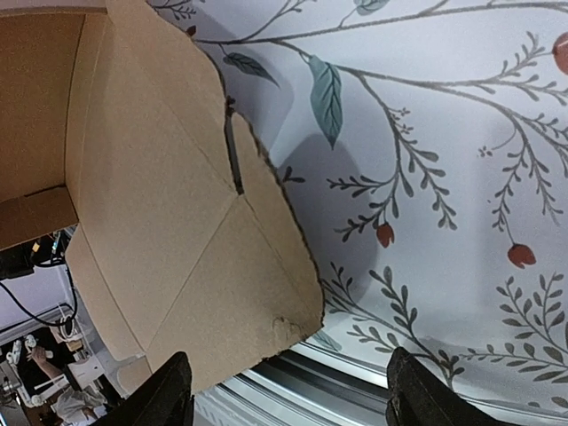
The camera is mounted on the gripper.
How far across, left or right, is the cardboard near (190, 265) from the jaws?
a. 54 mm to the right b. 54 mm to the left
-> b.
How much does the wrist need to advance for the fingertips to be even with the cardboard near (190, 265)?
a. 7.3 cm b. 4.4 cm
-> a.
